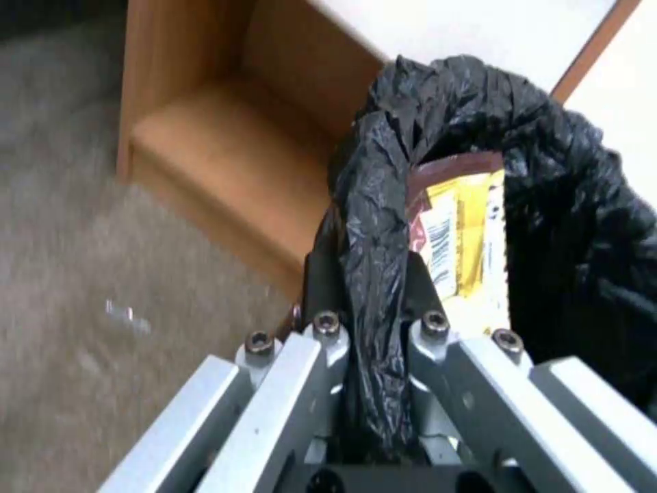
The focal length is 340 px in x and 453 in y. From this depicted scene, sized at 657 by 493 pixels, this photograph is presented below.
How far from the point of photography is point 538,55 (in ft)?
0.862

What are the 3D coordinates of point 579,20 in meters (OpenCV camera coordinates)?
(0.188, -0.126, 0.246)

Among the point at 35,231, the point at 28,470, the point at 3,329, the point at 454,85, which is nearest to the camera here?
the point at 454,85

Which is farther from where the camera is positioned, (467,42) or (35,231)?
(35,231)

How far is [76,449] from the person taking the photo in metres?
0.275

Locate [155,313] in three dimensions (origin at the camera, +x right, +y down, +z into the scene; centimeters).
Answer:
(-19.0, 5.6, 36.3)

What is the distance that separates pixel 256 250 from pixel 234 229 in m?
0.036

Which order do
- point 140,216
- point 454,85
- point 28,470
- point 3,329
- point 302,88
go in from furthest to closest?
point 302,88, point 140,216, point 3,329, point 28,470, point 454,85

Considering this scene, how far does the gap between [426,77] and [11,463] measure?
1.167 ft

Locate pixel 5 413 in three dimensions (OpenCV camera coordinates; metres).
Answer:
(-0.260, 0.102, 0.265)

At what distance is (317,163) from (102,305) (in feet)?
1.113

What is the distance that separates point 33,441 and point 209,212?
0.242 m

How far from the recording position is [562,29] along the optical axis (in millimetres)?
251

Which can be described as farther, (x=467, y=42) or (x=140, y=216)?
(x=140, y=216)

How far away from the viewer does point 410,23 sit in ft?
0.910

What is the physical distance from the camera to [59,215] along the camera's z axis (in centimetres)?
36.7

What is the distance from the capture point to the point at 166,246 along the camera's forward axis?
0.412 metres

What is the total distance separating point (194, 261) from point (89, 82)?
279 millimetres

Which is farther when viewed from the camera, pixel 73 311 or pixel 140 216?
pixel 140 216

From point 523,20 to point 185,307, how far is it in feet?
1.275

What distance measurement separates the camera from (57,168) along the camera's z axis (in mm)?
394

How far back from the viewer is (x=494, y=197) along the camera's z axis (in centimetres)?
17.3

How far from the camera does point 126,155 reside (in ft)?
1.374
